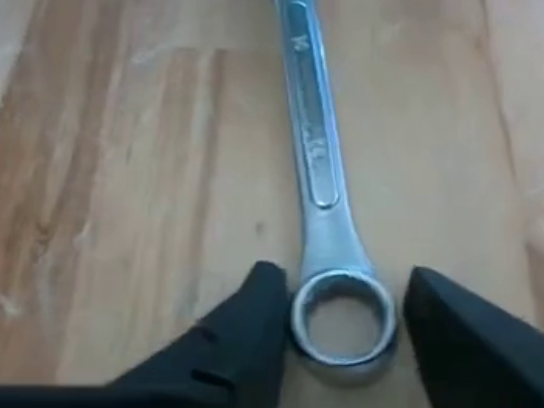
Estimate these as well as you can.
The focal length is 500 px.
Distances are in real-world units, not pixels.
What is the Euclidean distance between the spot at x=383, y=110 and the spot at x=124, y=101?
about 5.2 centimeters

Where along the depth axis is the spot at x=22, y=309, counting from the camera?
about 9.1 centimeters

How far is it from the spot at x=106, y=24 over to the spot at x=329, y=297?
about 7.5 centimeters

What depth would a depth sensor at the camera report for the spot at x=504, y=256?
about 8.6 centimeters

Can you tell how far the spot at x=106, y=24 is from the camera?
about 11.0 centimeters

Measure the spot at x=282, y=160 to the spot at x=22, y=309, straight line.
about 5.4 centimeters

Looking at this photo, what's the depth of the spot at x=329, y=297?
about 8.8 centimeters

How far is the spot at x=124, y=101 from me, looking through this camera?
about 10.3 centimeters

